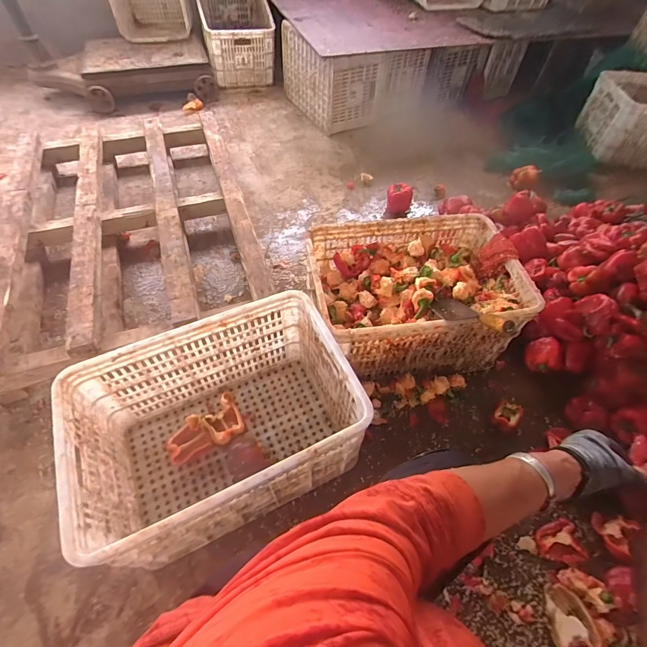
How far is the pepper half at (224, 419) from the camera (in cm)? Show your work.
Edge pixels: (221, 393), (244, 433)
Actual size ≈ 11.5 cm
Apparent size = √((244 − 221)² + (433 − 393)²) = 46 px
Focal length ≈ 370 px
Depth = focal length × actual size / apparent size = 370 × 11.5 / 46 = 92.5 cm
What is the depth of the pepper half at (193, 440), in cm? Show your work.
Edge pixels: (167, 450), (209, 429)
Actual size ≈ 11.5 cm
Apparent size = √((209 − 167)² + (450 − 429)²) = 47 px
Depth = focal length × actual size / apparent size = 370 × 11.5 / 47 = 90.5 cm
